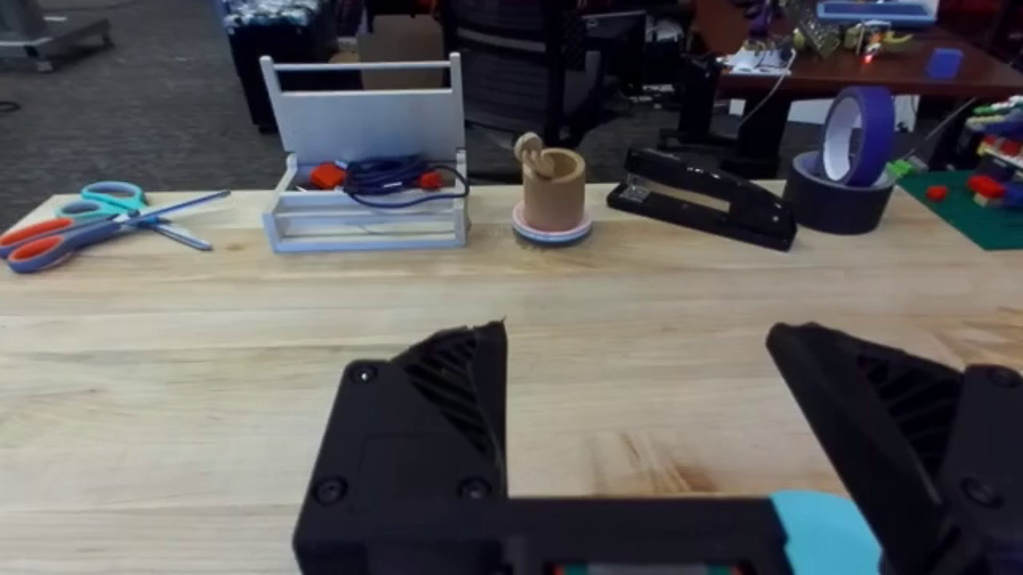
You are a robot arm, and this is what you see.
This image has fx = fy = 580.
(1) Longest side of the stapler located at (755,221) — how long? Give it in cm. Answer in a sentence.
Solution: In the real world, the longest dimension of the stapler located at (755,221) is about 17cm.
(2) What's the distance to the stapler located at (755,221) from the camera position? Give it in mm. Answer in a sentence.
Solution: In camera coordinates, the stapler located at (755,221) has a depth of 550mm.
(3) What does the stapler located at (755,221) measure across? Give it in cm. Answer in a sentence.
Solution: The real-world width of the stapler located at (755,221) is close to 6cm.
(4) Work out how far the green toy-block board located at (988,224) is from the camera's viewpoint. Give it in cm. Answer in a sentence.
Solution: The green toy-block board located at (988,224) sits 57cm from the camera.
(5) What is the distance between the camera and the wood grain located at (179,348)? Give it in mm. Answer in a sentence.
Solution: The estimated depth of the wood grain located at (179,348) from the camera is 444mm.
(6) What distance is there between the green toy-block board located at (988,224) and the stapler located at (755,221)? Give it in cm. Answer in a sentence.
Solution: The green toy-block board located at (988,224) and the stapler located at (755,221) sit about 24cm from each other.
